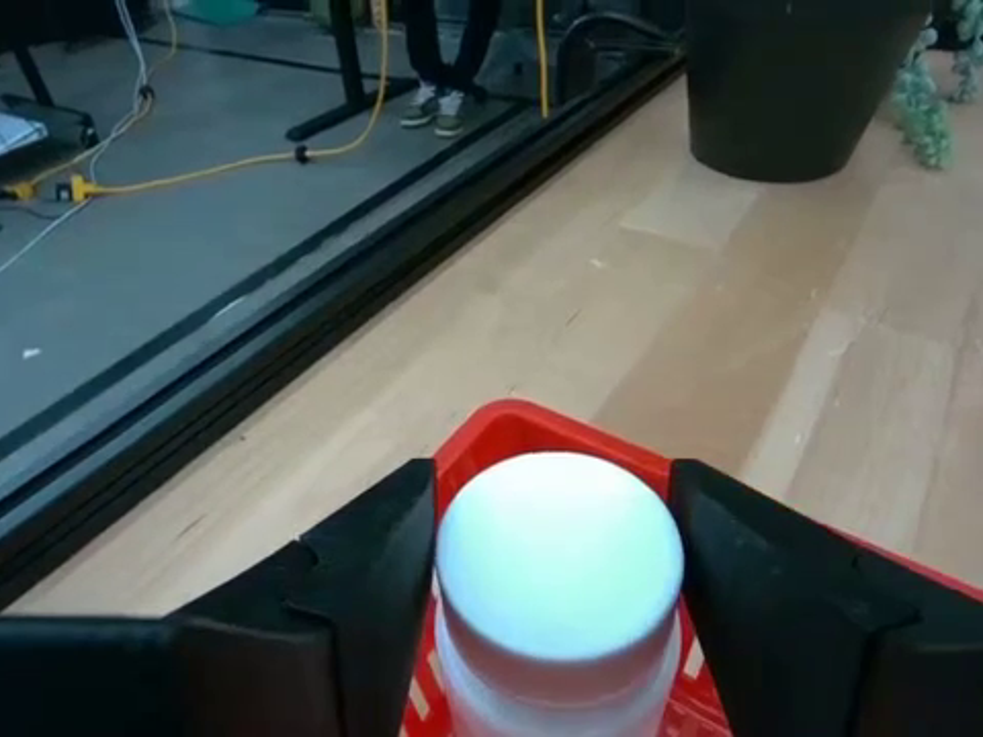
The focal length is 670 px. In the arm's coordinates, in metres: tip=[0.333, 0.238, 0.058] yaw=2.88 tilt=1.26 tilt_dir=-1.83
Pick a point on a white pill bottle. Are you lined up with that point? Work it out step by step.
White pill bottle: pixel (560, 557)
Spot straight below the gripper: (528, 683)
Gap right in the picture ≈ 0.003 m
Gap up in the picture ≈ -0.021 m (measured in the arm's xy plane; from this camera angle, the point appears above the landing spot)
Picture right, in the arm's axes = (cos(yaw), sin(yaw)) = (cos(2.88), sin(2.88)) = (-0.966, 0.259)
Picture up, in the arm's axes = (-sin(yaw), cos(yaw)) = (-0.259, -0.966)
Move = gap right × picture right + gap up × picture up = 0.003 × (-0.966, 0.259) + (-0.021) × (-0.259, -0.966) = (0.003, 0.021) m
Goal = tip + move = (0.333, 0.238) + (0.003, 0.021) = (0.336, 0.259) m
Distance to move = √(0.003² + 0.021²) = 0.021 m
Lined up (within 0.02 m)? 0.021 ≥ 0.02, so no
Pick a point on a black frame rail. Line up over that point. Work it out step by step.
Black frame rail: pixel (283, 336)
Spot straight below the gripper: (528, 683)
Gap right in the picture ≈ -0.076 m
Gap up in the picture ≈ 0.112 m
Picture right, in the arm's axes = (cos(yaw), sin(yaw)) = (cos(2.88), sin(2.88)) = (-0.966, 0.259)
Picture up, in the arm's axes = (-sin(yaw), cos(yaw)) = (-0.259, -0.966)
Move = gap right × picture right + gap up × picture up = -0.076 × (-0.966, 0.259) + 0.112 × (-0.259, -0.966) = (0.044, -0.128) m
Goal = tip + move = (0.333, 0.238) + (0.044, -0.128) = (0.377, 0.110) m
Distance to move = √(0.044² + (-0.128)²) = 0.135 m
Lined up already (within 0.02 m)? 0.135 ≥ 0.02, so no
